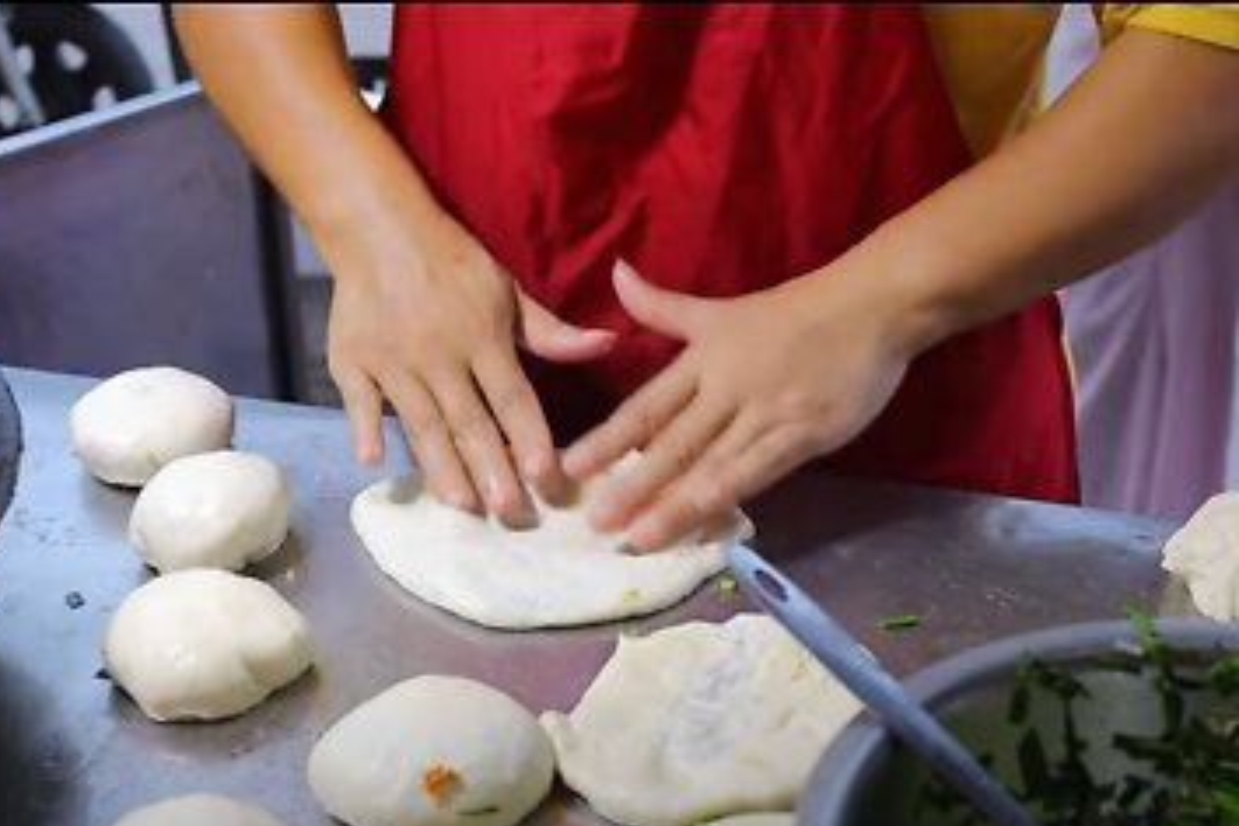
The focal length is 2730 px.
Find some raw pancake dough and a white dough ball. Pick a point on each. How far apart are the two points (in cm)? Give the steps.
Raw pancake dough: pixel (526, 561), depth ≈ 131.3 cm
White dough ball: pixel (432, 764), depth ≈ 114.4 cm
Gap across the image ≈ 9.2 cm
Depth gap = 131.3 - 114.4 = 16.9 cm
Distance = √(gap across the image² + depth gap²) = √(9.2² + 16.9²) = 19.2 cm
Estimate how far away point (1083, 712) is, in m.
1.003
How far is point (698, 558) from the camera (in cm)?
131.0
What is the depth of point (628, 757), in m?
1.172
